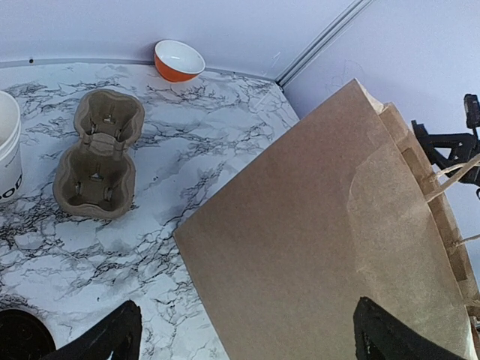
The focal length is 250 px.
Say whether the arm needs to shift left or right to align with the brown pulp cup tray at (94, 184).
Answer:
Going by the photo, left.
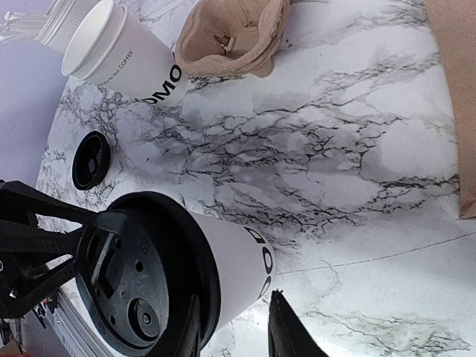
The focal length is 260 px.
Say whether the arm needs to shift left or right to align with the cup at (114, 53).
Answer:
Going by the photo, left.
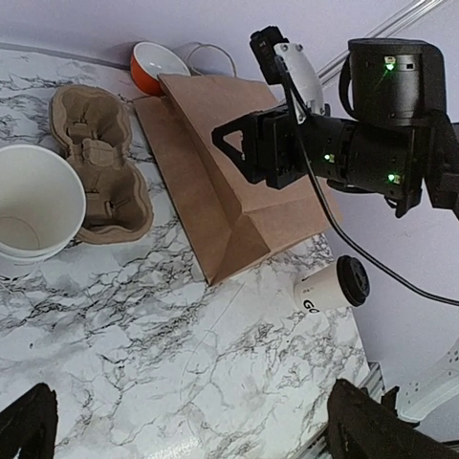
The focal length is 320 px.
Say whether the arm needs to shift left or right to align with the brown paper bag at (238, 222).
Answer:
Going by the photo, right.
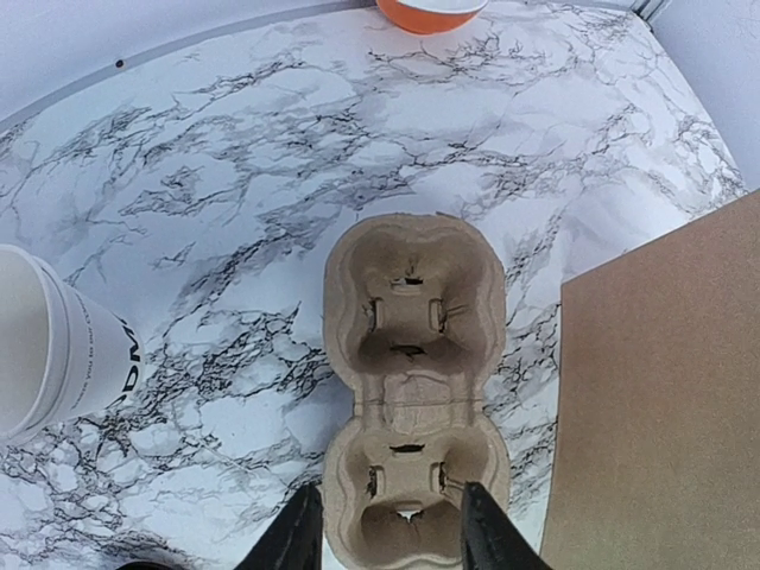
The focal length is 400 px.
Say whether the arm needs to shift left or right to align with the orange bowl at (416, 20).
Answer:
Going by the photo, right.
